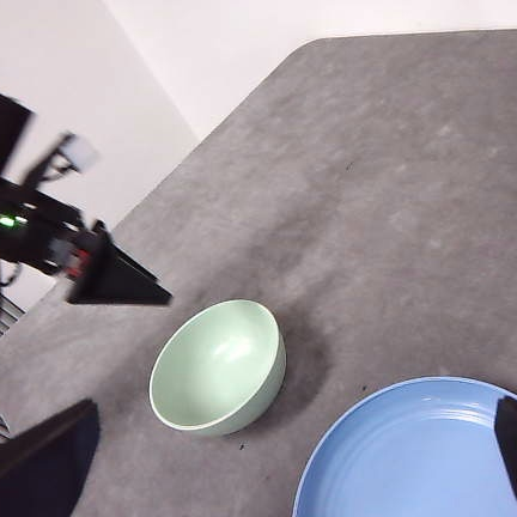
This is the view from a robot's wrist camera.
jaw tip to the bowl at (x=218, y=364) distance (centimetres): 44.4
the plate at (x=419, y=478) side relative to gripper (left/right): right
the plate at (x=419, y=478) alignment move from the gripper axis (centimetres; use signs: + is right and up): (8.8, -19.9)
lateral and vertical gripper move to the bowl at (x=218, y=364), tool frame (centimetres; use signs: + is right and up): (-8.1, -20.5)
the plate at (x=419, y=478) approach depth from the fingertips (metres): 0.210
